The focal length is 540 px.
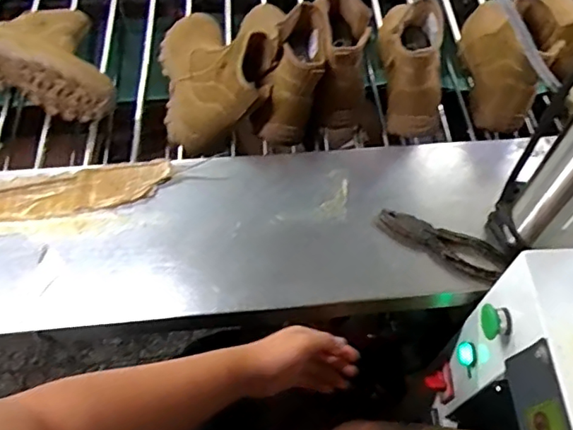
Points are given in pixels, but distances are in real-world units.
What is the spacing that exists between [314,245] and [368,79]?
81.8cm

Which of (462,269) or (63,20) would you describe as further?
(63,20)

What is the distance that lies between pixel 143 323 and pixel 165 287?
51 millimetres

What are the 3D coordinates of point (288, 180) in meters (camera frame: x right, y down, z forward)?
(0.004, -0.050, 0.786)

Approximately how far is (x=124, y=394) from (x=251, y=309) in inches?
8.31

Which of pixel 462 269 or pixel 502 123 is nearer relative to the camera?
pixel 462 269

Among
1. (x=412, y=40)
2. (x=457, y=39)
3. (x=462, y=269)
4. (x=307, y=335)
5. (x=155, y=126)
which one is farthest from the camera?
(x=155, y=126)

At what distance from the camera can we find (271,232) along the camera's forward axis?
2.463 feet

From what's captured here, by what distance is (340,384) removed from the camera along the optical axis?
0.666m

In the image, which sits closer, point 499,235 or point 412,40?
point 499,235

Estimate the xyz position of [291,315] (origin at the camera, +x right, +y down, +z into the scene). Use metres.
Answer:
(0.007, 0.131, 0.710)

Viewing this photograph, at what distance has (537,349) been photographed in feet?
1.703

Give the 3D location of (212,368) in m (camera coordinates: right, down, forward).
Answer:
(-0.078, 0.162, 0.583)

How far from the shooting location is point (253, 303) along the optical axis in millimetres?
696

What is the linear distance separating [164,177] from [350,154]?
0.896 ft

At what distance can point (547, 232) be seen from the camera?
657 mm

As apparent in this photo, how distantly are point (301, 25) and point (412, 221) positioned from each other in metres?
0.333

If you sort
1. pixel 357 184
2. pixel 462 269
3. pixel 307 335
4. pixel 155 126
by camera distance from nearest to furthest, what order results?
1. pixel 307 335
2. pixel 462 269
3. pixel 357 184
4. pixel 155 126

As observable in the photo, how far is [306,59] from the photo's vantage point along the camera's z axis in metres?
0.778

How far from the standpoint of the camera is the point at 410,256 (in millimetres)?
730

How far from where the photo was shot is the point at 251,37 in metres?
0.810

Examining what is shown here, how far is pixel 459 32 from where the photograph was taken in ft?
3.279

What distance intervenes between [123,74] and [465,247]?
100.9 cm
